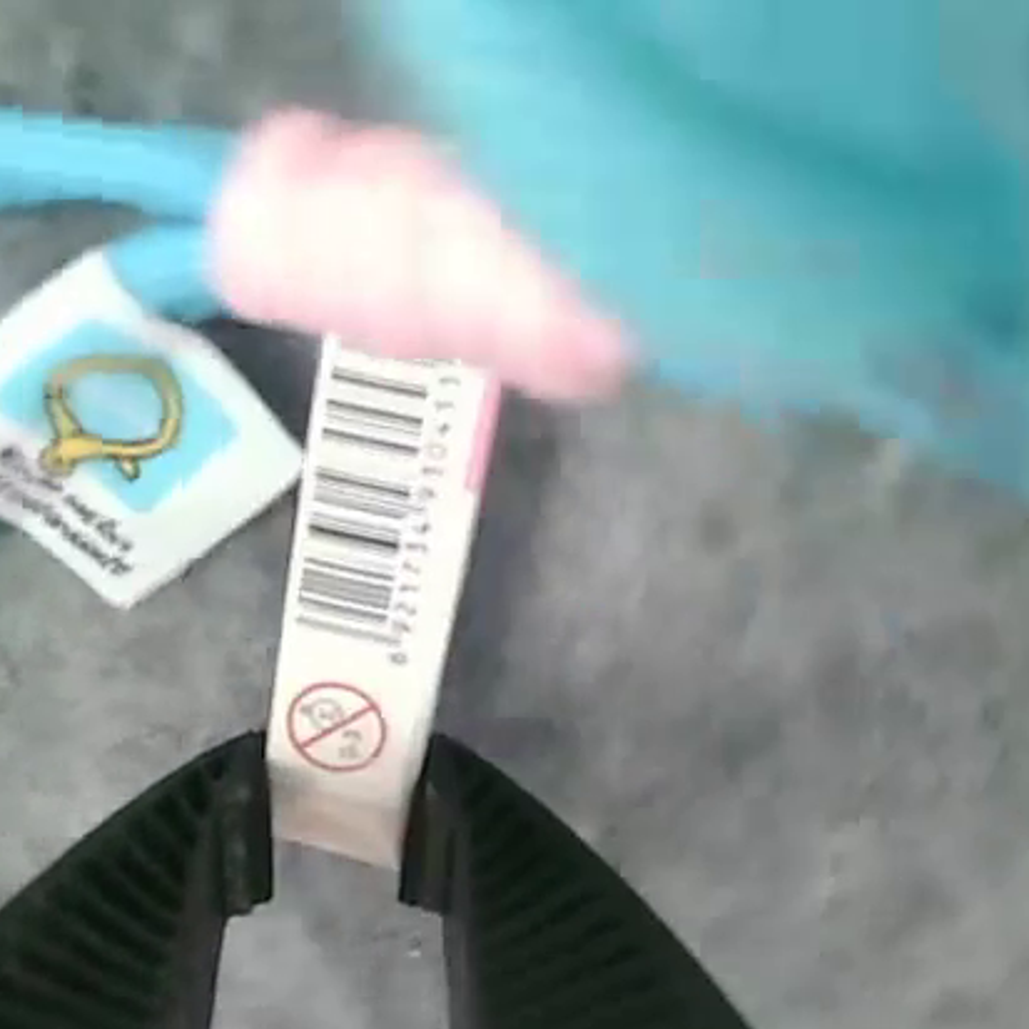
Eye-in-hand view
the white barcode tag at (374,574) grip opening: 1.7 cm
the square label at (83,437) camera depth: 10.6 cm
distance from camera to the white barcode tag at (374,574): 10.8 cm
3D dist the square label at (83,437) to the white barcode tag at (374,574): 3.0 cm
